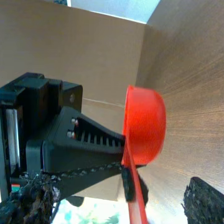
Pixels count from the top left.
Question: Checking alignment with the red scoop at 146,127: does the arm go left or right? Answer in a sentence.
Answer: To line up with the red scoop at 146,127, the gripper must shift right.

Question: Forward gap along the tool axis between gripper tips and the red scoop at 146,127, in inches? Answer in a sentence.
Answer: The fingertips would draw level with the red scoop at 146,127 after a forward move of 2.0 inches.

